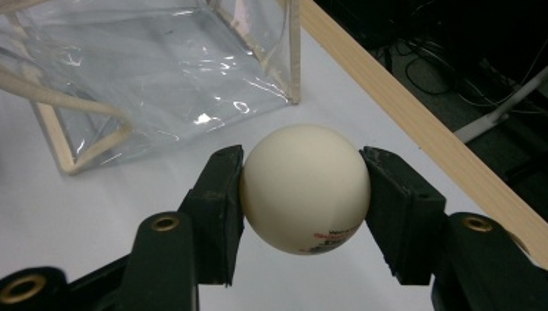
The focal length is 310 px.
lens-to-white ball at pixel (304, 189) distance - 80 mm
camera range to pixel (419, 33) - 1756 mm
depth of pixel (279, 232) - 84 mm
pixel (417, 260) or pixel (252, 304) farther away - pixel (252, 304)
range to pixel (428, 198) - 70 mm
